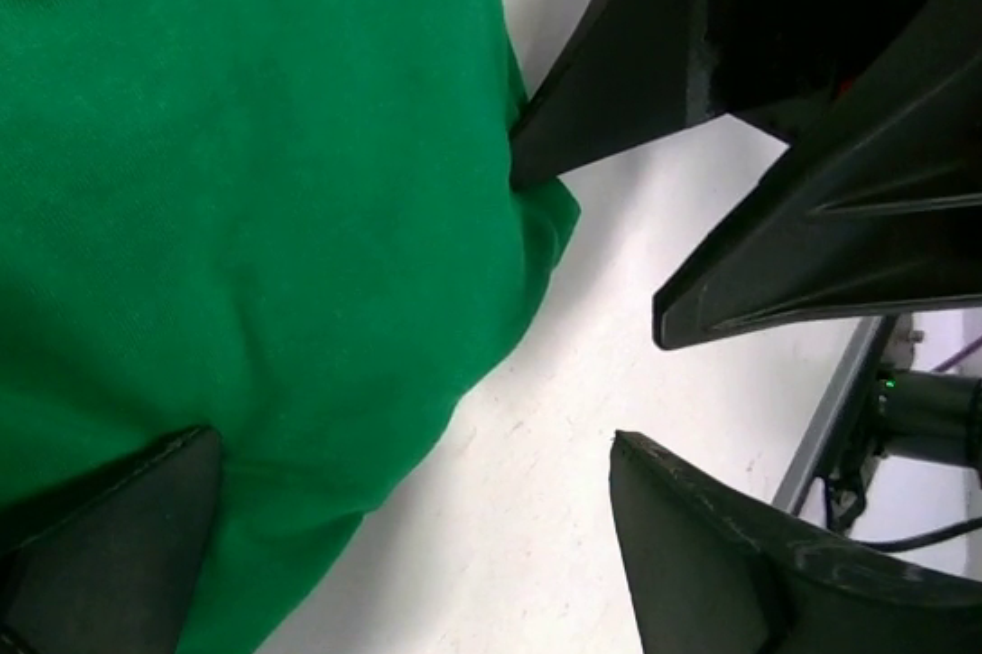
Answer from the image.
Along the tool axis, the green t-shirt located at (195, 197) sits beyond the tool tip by 1.3 inches.
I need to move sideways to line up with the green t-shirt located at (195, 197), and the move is 1.6 inches left.
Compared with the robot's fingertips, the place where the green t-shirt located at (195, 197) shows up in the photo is higher.
